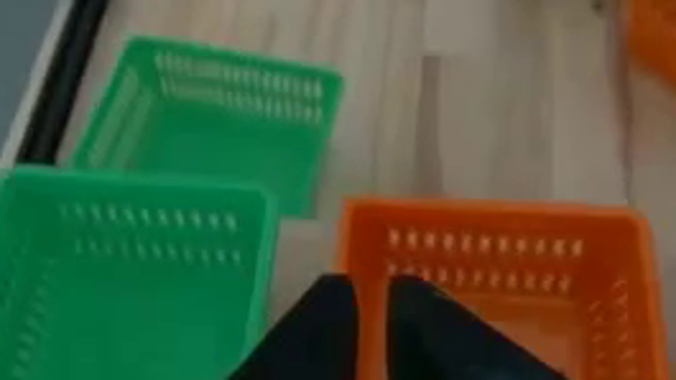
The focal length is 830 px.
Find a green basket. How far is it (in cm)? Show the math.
Pixel: (213, 113)
Opposite edges: (105, 95), (326, 147)
Size in the image = sqrt((326 - 105)^2 + (147 - 95)^2) = 227 px
Actual size ≈ 15.1 cm
Distance from the camera = focal length * actual size / size in the image = 830 * 15.1 / 227 = 55.2 cm
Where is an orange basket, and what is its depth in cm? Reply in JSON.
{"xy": [542, 266], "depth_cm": 31.8}
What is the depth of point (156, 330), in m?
0.34
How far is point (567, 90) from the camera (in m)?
0.58
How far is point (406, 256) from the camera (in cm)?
32.4
